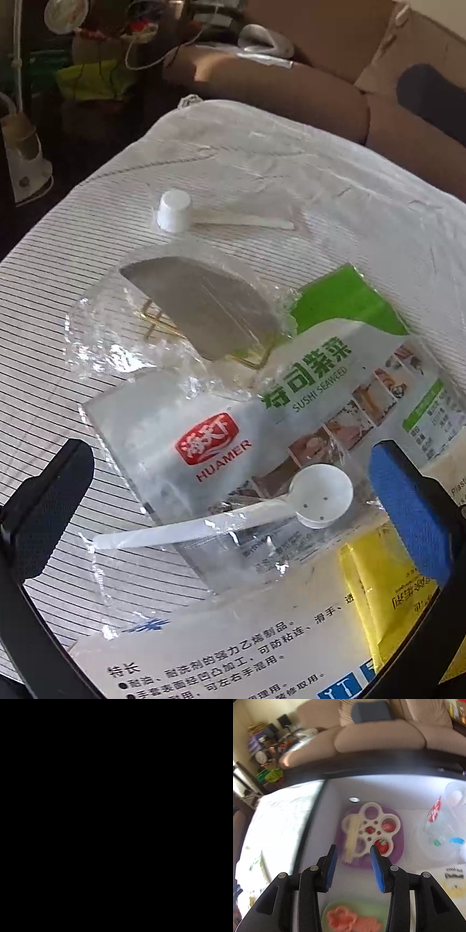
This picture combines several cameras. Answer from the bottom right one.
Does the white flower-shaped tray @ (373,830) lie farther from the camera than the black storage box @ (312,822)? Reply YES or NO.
YES
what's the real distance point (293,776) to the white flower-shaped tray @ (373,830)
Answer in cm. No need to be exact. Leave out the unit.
105
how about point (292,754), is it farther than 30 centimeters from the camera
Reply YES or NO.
YES
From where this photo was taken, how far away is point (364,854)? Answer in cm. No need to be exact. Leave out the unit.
20
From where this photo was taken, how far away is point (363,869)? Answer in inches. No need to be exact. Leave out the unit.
7
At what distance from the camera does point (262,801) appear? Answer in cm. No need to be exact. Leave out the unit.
47
